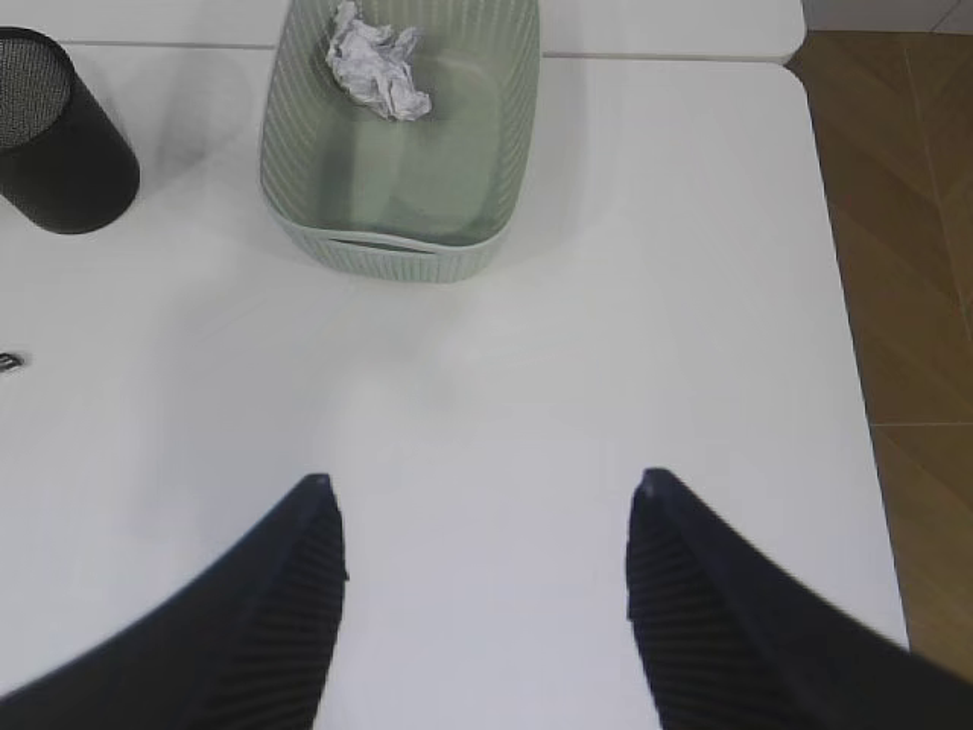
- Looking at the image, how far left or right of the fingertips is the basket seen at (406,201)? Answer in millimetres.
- left by 45 millimetres
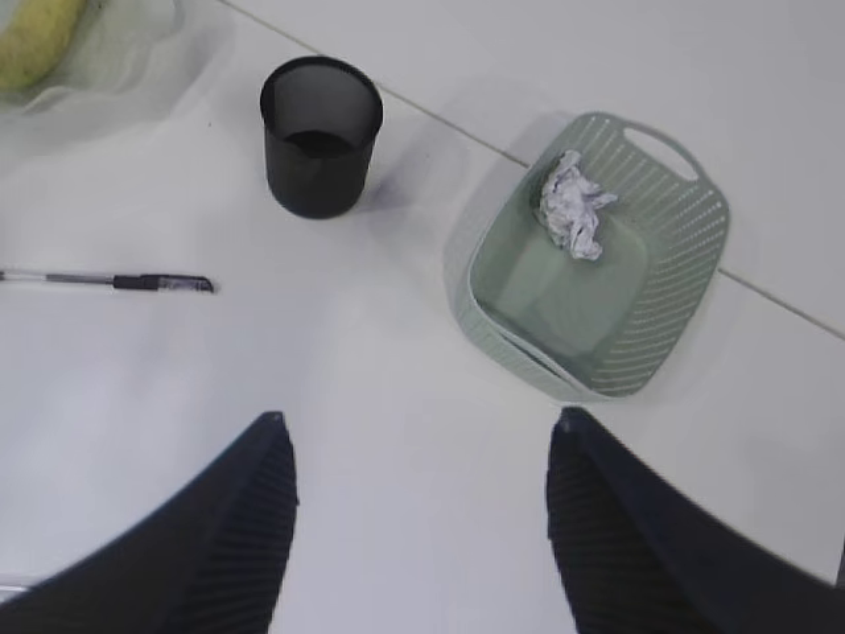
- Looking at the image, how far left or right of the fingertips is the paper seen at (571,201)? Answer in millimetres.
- right by 128 millimetres
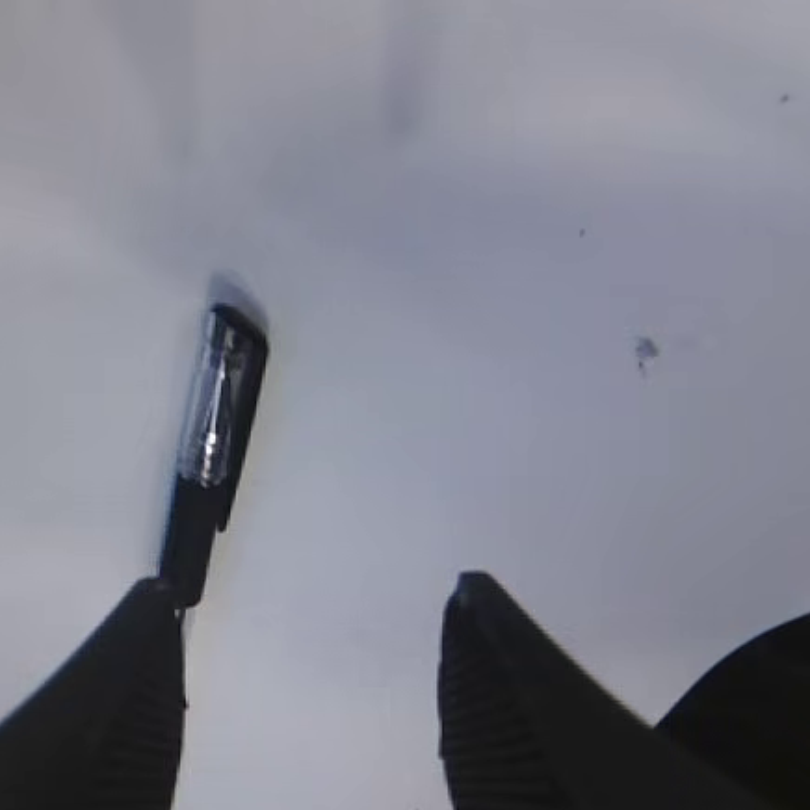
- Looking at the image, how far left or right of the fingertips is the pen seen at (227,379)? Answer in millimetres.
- left by 15 millimetres
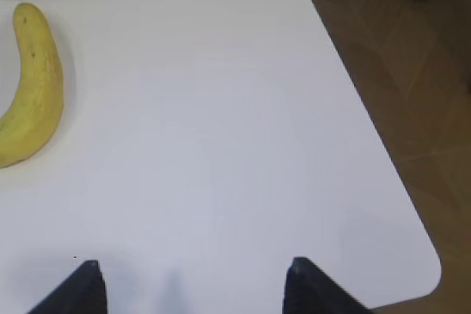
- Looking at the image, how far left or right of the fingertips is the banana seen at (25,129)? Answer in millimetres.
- left by 133 millimetres
